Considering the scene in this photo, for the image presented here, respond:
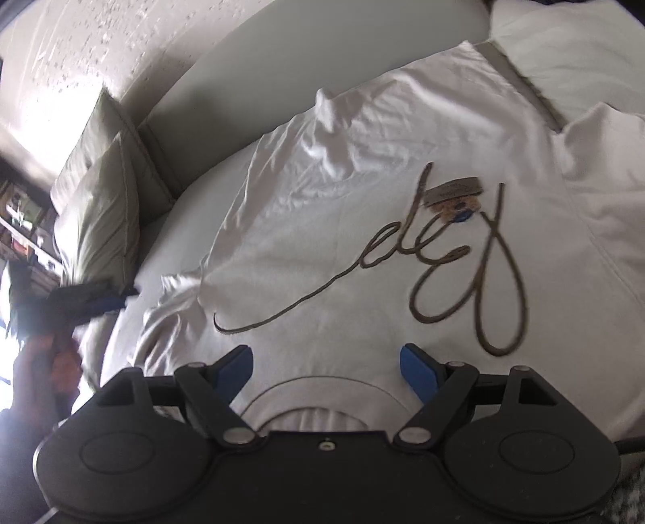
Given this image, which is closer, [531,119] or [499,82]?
[531,119]

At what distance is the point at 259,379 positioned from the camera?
21.0 centimetres

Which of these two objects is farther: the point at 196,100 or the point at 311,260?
the point at 196,100

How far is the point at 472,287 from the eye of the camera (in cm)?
16.1

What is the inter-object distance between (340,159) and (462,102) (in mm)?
166

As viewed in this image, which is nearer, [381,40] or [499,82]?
[499,82]

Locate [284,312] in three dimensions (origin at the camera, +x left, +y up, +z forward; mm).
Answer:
(36, -27, 239)

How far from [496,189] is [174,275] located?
46.0 centimetres

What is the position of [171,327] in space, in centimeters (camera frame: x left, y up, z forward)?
(19.8, -6.1, 33.8)

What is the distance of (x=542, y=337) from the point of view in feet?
0.400

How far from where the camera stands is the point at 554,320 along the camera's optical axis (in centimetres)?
12.2

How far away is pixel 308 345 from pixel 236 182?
391mm

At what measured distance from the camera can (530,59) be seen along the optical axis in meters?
0.230

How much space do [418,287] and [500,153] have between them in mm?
144

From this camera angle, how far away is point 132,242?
639 mm

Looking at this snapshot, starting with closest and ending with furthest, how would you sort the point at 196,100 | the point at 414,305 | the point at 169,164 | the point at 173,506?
the point at 173,506
the point at 414,305
the point at 196,100
the point at 169,164

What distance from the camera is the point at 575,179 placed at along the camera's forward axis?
0.149 meters

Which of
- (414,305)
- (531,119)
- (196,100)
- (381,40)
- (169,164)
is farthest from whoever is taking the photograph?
(169,164)

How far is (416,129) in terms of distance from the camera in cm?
29.5

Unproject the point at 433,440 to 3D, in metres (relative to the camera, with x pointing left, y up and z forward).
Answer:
(-0.022, -0.034, 0.054)

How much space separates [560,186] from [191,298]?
15.98 inches

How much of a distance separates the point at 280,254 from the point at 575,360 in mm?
262

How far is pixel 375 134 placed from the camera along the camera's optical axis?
33.4 cm
